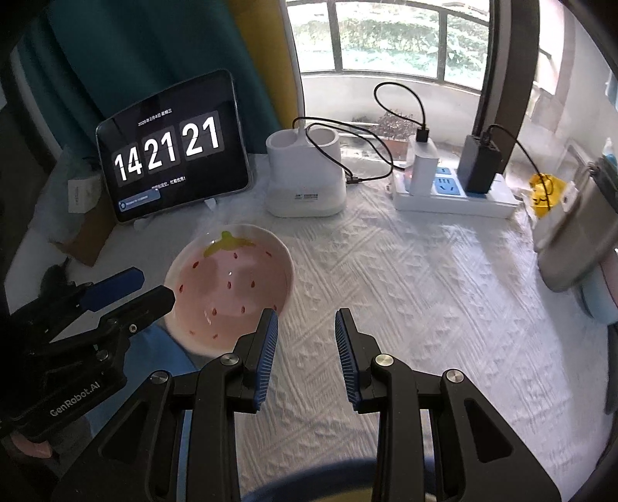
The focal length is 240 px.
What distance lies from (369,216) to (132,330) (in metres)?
0.25

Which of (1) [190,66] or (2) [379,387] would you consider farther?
(1) [190,66]

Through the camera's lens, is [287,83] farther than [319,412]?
Yes

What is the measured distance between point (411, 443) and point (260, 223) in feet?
0.87

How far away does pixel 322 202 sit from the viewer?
0.895 feet

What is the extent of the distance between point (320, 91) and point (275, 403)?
1.54 metres

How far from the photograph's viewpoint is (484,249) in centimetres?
21.4

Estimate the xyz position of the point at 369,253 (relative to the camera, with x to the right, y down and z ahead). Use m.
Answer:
(0.066, 0.001, 0.238)

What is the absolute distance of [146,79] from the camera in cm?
23.1

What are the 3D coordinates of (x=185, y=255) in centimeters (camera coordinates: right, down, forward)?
(-11.1, 0.3, 20.5)

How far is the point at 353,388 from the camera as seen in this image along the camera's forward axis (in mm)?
71

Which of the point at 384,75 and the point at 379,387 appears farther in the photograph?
the point at 384,75

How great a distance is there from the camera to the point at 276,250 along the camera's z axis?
203 mm

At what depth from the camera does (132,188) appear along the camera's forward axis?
0.28 m

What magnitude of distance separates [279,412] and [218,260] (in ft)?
0.49

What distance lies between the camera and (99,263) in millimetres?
283

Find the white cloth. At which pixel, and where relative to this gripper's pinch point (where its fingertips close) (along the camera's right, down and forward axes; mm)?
[425, 270], offset (119, -18, 87)

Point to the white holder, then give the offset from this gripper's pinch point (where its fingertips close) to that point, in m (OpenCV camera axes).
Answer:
[304,181], offset (0.000, -0.119, 0.143)

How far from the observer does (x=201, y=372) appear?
69mm
